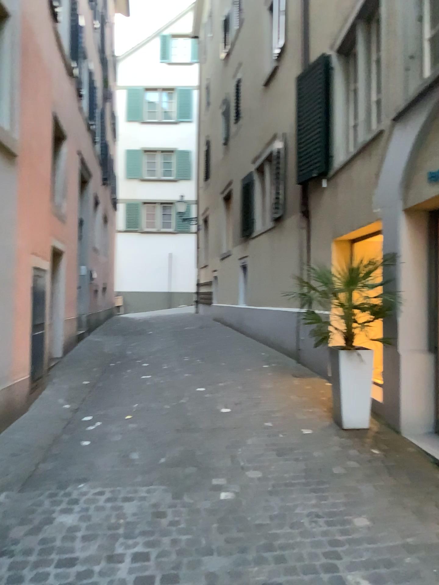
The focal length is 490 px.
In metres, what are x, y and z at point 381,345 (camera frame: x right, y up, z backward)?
(1.51, -0.55, -4.50)

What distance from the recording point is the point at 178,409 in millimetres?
4816

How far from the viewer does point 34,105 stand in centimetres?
459

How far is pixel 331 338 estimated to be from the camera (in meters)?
4.41

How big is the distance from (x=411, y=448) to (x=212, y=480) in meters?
1.67

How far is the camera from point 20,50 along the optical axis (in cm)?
423

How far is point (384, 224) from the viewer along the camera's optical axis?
176 inches

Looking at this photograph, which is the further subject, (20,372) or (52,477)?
(20,372)

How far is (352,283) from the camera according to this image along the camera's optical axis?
423 centimetres

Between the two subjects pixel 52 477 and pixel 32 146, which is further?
pixel 32 146

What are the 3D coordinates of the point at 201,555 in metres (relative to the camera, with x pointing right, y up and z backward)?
(-0.08, -1.32, -2.38)

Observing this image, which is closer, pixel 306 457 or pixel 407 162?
pixel 306 457

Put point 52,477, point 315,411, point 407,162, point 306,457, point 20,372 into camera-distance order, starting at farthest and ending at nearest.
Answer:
1. point 315,411
2. point 20,372
3. point 407,162
4. point 306,457
5. point 52,477

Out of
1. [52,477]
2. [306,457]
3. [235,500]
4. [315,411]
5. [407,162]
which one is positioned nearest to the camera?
[235,500]

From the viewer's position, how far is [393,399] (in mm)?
4344

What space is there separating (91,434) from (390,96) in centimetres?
396

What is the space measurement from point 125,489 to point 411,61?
13.6ft

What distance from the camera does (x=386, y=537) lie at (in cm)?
253

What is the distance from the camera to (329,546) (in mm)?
2449

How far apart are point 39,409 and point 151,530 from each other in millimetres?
2518

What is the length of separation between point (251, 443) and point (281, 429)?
44cm

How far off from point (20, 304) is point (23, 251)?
0.47 m

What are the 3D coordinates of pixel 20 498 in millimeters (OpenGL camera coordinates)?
(-1199, -1285, -2945)
